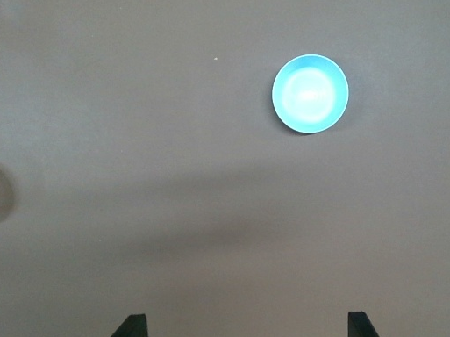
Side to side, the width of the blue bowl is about 12.3 centimeters.
